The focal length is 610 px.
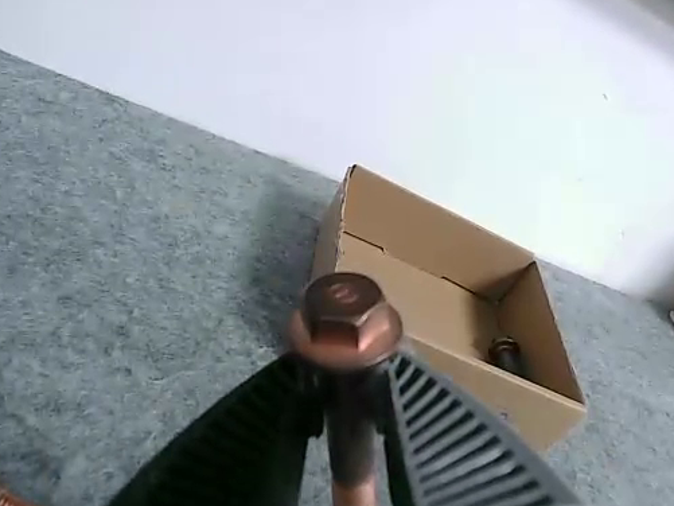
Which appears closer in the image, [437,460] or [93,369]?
[437,460]

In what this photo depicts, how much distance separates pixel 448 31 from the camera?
0.449 metres

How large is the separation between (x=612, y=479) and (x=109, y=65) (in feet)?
1.426

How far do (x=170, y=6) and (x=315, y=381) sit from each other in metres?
0.376

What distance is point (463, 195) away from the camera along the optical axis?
535mm

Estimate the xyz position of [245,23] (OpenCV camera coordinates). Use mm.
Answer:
(-64, -160, 432)

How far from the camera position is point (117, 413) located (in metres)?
0.249

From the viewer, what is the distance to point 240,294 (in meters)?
0.341

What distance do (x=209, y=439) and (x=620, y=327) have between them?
536mm

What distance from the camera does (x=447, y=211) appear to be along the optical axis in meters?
0.424

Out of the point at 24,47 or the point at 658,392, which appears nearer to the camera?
the point at 24,47

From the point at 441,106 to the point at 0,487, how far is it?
15.45 inches

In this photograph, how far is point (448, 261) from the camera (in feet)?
1.464

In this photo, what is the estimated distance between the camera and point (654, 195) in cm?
55.6

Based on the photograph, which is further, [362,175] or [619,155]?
[619,155]

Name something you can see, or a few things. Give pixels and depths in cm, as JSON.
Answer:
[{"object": "box", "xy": [528, 408], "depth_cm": 31.5}, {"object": "copper bolt", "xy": [345, 320], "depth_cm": 10.8}]

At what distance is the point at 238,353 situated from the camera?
0.306m

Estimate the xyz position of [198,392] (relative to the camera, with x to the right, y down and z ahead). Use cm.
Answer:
(-6.2, 6.3, 27.5)
